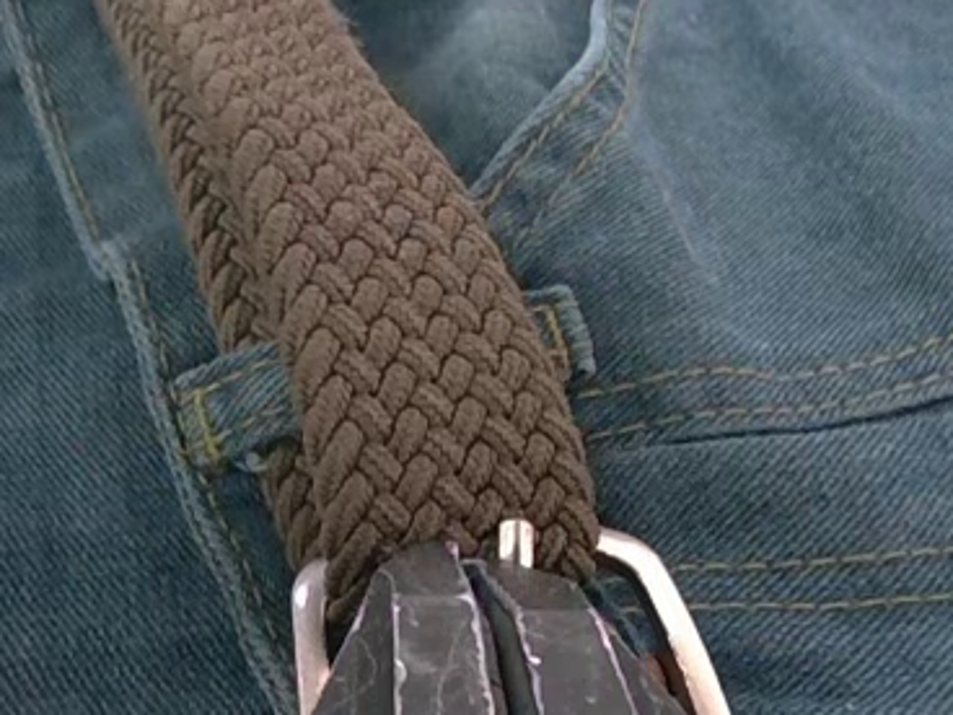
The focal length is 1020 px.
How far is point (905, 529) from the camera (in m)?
0.119
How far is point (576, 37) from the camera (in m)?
0.187
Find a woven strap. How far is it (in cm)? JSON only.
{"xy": [343, 249], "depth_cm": 11.8}
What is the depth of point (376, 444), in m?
0.104
